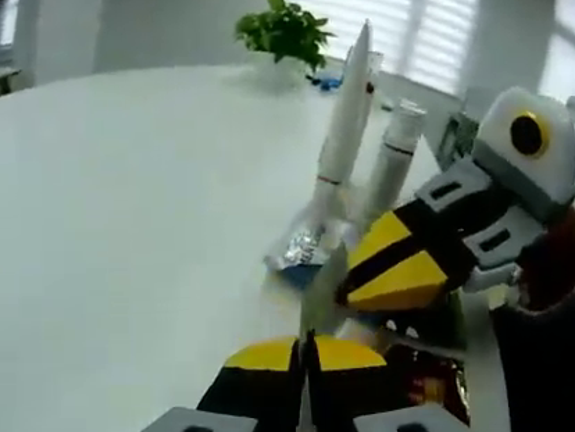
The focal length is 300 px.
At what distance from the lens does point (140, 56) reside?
2568 millimetres

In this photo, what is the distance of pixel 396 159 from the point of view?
252 mm

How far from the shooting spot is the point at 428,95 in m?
2.058

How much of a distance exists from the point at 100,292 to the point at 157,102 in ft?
1.737

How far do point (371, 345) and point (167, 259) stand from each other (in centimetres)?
14.8

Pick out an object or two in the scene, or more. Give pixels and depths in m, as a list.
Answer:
- tall white tube (343, 124): 0.252 m
- shorter white bottle (396, 150): 0.249 m
- crumpled silver packet (297, 253): 0.220 m
- dark packet (424, 375): 0.144 m

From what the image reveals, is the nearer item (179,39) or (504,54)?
(504,54)

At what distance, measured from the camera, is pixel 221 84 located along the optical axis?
88.0 centimetres

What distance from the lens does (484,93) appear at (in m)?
1.830

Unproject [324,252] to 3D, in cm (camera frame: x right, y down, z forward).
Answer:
(2.9, 2.8, 22.8)

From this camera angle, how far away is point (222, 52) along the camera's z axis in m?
2.371

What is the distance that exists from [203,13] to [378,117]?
2355 millimetres

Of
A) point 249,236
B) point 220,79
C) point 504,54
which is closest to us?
point 249,236

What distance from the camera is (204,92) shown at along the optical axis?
28.14 inches

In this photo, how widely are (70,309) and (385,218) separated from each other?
0.195m

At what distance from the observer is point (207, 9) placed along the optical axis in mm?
2196

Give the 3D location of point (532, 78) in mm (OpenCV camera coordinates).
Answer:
(2056, -1134, 1619)

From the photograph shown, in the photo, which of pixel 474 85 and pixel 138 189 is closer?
pixel 138 189
